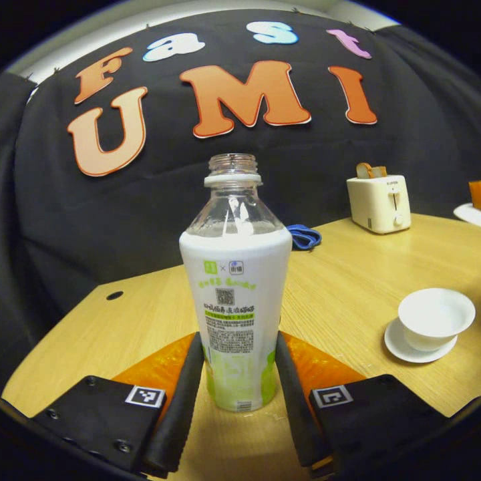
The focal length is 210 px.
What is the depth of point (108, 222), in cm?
58.7
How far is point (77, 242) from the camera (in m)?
0.593
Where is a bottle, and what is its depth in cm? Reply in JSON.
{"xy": [235, 241], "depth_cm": 9.0}
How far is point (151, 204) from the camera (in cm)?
59.1
